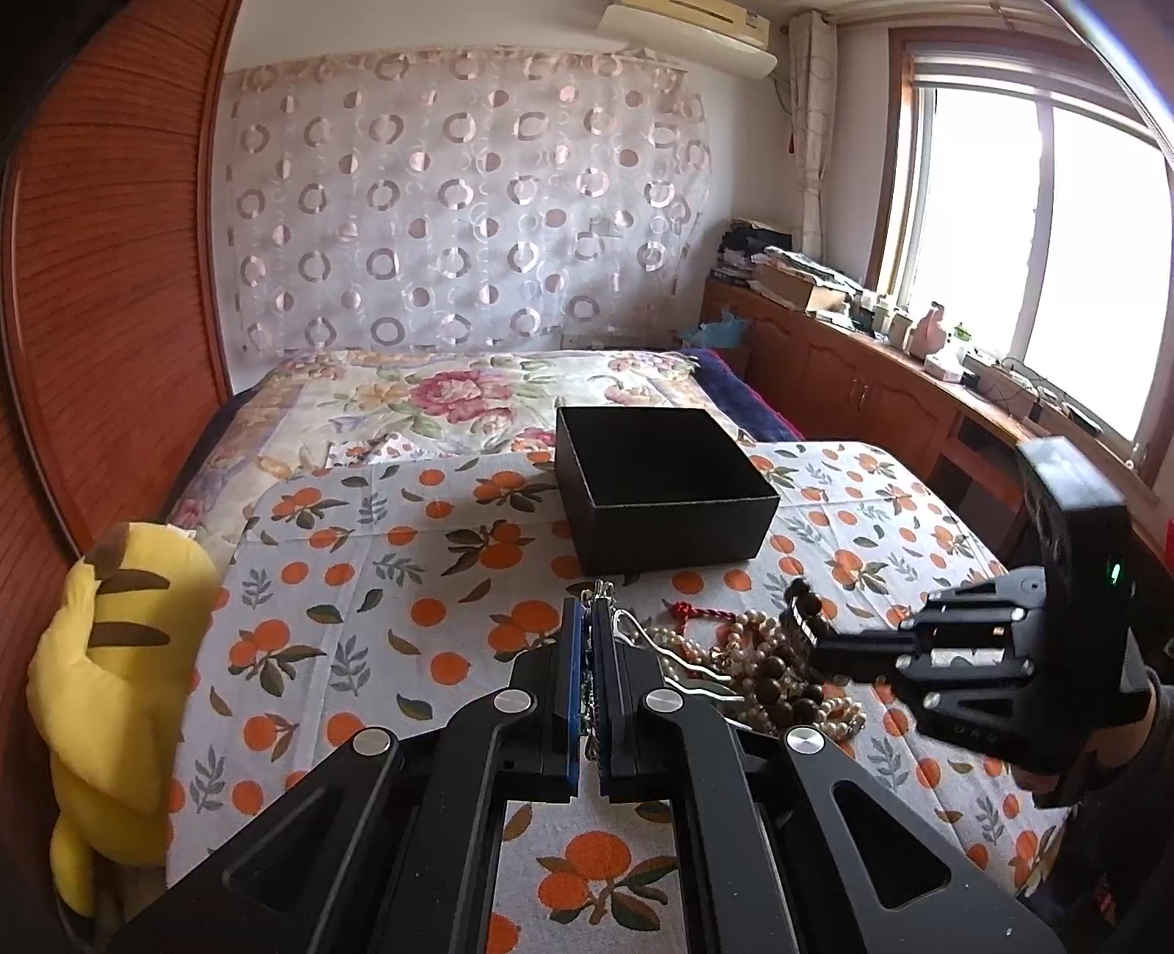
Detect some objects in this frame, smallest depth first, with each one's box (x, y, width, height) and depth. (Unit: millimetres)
1. pearl necklace: [648, 578, 219, 164]; 215 mm
2. floral bedspread: [168, 443, 892, 511]; 251 mm
3. black open box: [555, 407, 224, 168]; 371 mm
4. floral bedspread: [169, 350, 567, 213]; 1063 mm
5. wooden cabinet: [859, 359, 98, 118]; 1199 mm
6. pink bottle: [908, 302, 39, 58]; 1206 mm
7. wooden cabinet: [780, 332, 92, 108]; 1492 mm
8. cardboard box: [754, 263, 94, 49]; 1559 mm
9. blue plastic bag: [682, 308, 67, 41]; 1860 mm

